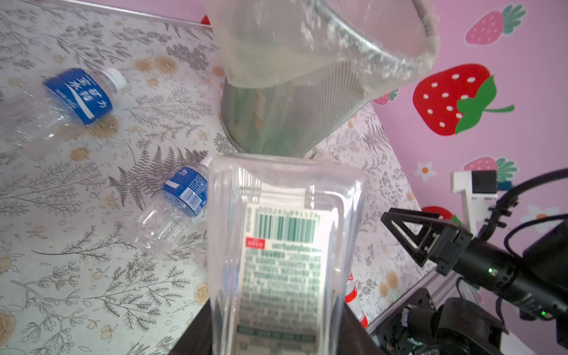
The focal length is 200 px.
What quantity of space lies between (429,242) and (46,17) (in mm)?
698

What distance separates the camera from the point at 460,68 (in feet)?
1.725

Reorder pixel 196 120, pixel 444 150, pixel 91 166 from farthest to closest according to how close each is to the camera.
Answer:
pixel 444 150
pixel 196 120
pixel 91 166

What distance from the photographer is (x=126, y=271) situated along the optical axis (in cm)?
27.9

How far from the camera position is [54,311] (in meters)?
0.240

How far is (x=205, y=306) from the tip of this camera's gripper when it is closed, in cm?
3.7

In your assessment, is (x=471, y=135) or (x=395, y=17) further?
(x=471, y=135)

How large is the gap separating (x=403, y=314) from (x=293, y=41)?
536mm

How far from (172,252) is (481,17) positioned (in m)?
0.824

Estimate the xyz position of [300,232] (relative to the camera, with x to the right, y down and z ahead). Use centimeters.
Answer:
(0.8, 1.4, 6.4)

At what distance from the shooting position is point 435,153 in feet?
1.989

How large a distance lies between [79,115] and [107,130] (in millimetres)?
49

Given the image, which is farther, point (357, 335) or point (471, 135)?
point (471, 135)

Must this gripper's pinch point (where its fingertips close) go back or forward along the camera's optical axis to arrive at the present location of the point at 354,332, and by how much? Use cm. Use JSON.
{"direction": "back", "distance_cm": 3.1}

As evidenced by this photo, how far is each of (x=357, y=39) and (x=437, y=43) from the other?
6.23 inches

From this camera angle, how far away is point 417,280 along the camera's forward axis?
1.672 ft

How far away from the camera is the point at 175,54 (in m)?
0.422

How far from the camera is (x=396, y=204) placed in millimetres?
567

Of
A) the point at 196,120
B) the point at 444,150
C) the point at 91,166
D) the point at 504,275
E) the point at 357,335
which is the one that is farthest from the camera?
the point at 444,150

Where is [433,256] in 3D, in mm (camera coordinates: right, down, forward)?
(211, 88, 265)

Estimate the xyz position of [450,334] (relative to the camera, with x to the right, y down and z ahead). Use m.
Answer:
(0.305, 0.240, 0.345)

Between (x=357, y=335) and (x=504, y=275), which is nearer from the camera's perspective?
(x=357, y=335)

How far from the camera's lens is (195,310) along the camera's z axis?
29.8 cm

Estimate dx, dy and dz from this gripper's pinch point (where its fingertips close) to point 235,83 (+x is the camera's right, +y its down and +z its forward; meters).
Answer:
(-0.049, -0.169, 0.149)

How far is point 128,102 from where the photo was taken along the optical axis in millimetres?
352

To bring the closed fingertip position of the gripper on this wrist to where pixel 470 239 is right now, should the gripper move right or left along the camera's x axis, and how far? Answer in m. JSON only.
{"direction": "right", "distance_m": 0.255}

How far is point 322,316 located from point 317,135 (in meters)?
0.286
